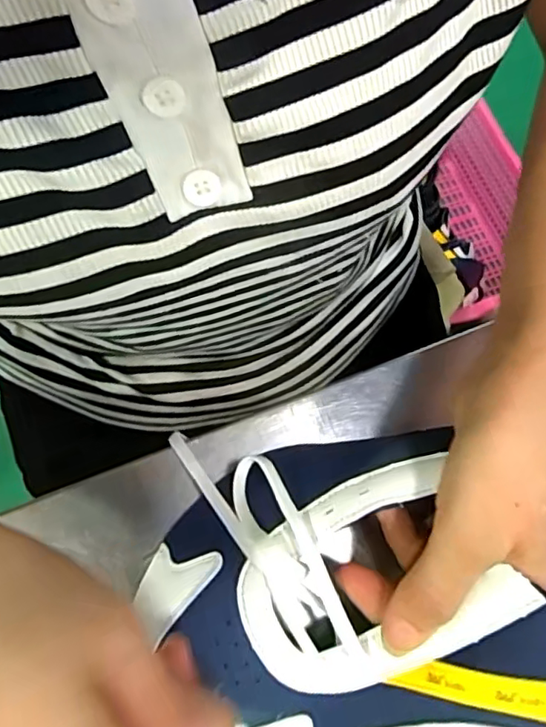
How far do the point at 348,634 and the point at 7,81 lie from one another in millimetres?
226

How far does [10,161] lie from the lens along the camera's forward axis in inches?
5.96

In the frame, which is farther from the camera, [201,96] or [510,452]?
[510,452]

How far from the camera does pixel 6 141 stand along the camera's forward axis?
0.148 meters

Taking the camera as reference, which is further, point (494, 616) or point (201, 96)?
point (494, 616)

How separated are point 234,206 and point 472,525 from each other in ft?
0.456

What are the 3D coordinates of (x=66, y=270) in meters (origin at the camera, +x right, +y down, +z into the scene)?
(-0.064, -0.029, 0.176)

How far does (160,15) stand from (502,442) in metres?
0.175

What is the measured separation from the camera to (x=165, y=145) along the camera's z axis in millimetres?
162

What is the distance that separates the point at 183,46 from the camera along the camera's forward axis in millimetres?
143

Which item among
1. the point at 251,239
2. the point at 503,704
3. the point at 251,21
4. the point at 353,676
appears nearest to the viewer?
the point at 251,21

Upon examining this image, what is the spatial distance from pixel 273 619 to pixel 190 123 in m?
0.203

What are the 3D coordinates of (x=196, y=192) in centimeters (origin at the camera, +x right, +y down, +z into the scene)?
(-2.3, -5.3, 17.1)

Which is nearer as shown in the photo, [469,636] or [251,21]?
[251,21]

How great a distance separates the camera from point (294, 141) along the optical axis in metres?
0.164

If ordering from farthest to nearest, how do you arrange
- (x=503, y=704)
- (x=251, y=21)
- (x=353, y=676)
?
(x=353, y=676), (x=503, y=704), (x=251, y=21)

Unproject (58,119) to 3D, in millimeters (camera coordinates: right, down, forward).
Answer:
(-58, -67, 151)

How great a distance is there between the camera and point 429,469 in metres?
0.243

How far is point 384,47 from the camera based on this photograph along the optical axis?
15.6 cm

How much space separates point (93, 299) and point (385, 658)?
0.592ft

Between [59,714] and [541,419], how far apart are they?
174 mm

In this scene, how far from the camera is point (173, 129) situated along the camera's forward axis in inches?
6.29

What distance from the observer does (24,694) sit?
153 mm
